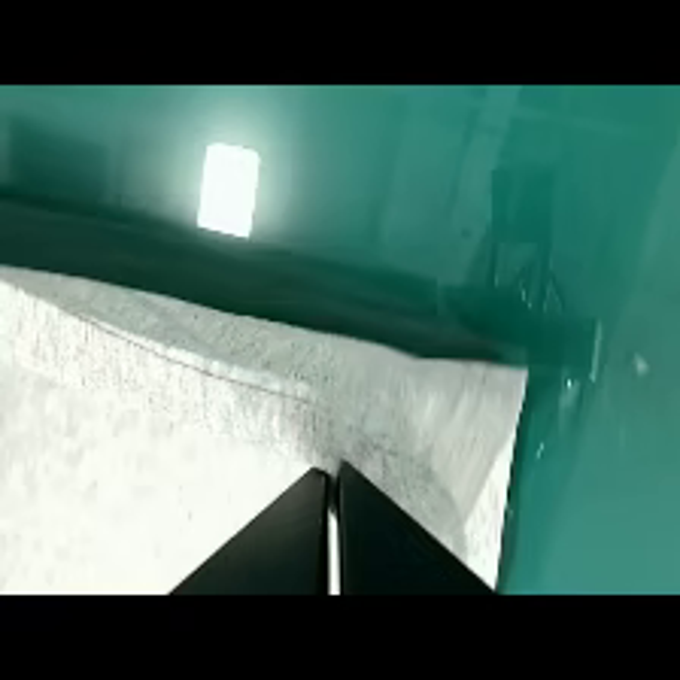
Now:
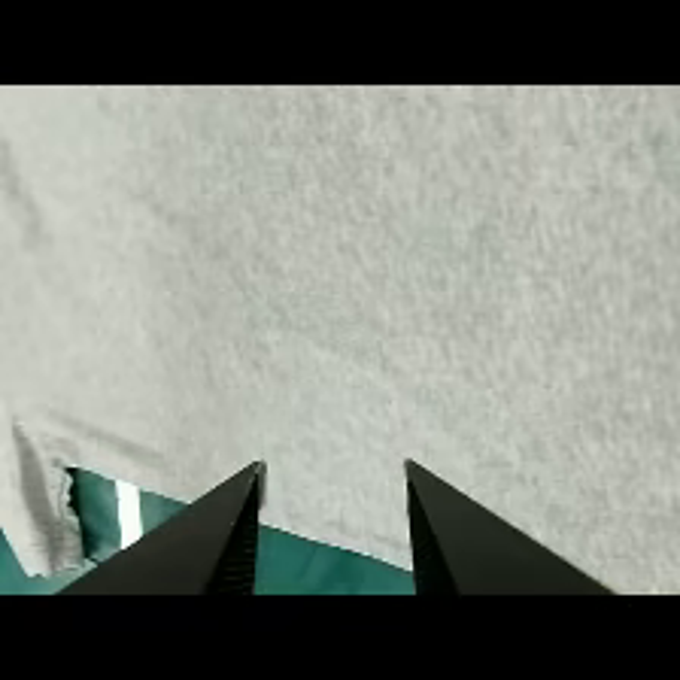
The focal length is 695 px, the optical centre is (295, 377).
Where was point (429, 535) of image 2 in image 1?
on the gripper
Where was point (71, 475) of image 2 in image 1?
out of view
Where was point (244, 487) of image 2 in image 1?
on the gripper
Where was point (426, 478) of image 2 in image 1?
on the gripper
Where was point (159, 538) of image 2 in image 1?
on the gripper
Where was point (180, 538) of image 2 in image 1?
on the gripper
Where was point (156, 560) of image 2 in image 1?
on the gripper
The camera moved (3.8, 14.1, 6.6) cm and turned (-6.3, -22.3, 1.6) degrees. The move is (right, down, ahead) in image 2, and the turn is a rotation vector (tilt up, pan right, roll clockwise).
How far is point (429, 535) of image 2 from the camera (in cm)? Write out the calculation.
Same point in image 1: it moves with the camera, so can't triangulate
Depth by eye: about 15.0 cm
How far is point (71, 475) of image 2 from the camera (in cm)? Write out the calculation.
Same point in image 1: out of view, so can't triangulate
Depth by eye: about 51.2 cm
